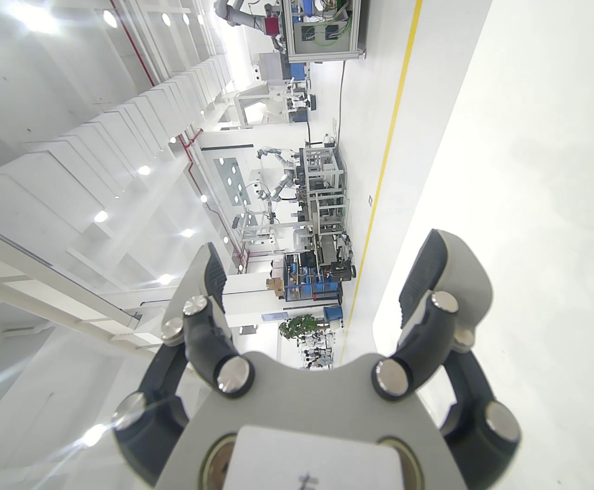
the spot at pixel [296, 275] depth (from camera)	569 centimeters
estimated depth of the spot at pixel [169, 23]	447 centimeters
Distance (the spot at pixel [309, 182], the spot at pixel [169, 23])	464 centimeters
